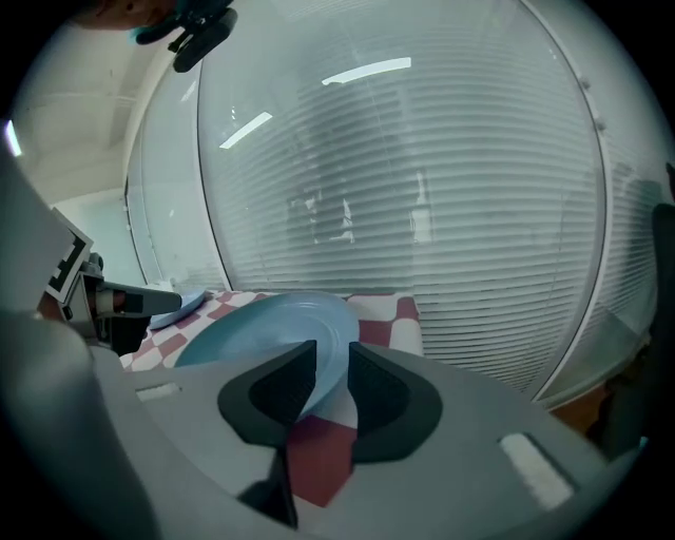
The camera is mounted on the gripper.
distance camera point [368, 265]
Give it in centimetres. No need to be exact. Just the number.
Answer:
31
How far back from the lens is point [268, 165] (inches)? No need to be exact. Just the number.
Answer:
12
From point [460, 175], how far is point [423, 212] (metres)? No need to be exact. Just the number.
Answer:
0.09
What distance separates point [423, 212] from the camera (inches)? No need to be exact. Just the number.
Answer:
10
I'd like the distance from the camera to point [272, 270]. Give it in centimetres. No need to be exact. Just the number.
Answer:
40
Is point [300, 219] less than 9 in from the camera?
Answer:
no
